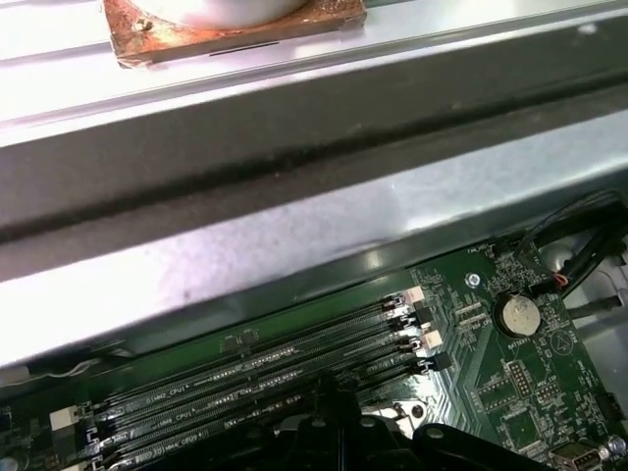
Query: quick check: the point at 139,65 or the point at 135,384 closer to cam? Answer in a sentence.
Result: The point at 135,384 is closer.
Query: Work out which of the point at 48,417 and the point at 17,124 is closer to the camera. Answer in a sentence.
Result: The point at 48,417 sits closer.
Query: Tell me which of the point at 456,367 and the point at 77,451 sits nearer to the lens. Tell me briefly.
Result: Looks like the point at 77,451.
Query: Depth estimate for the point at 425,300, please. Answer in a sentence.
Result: I'd say 175 mm.
